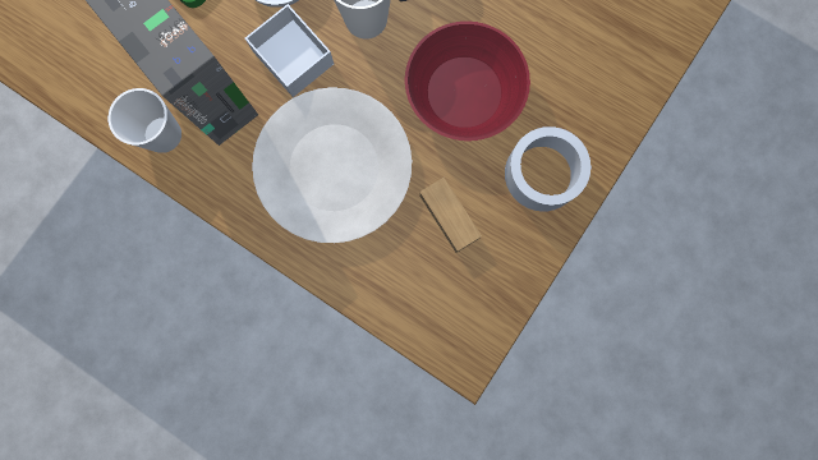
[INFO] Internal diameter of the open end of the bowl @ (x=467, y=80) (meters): 0.152 meters
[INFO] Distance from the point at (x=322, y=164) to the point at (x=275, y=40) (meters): 0.188 meters
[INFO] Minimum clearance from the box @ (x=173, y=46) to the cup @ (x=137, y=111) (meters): 0.013 meters
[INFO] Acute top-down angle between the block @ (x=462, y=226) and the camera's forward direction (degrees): 31°
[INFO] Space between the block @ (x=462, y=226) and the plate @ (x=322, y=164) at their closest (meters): 0.016 meters
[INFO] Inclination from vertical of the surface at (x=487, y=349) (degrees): 90°
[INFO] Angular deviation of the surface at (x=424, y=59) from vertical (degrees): 34°
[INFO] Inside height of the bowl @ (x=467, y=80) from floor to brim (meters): 0.041 meters
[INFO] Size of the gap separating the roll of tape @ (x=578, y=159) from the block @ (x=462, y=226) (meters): 0.068 meters
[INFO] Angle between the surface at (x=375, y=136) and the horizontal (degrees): 21°
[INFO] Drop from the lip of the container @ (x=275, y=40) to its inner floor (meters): 0.037 meters
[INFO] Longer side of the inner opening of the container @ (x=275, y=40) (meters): 0.083 meters
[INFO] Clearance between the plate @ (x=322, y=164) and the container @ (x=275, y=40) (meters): 0.011 meters
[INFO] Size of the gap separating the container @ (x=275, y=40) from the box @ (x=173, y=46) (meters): 0.049 meters
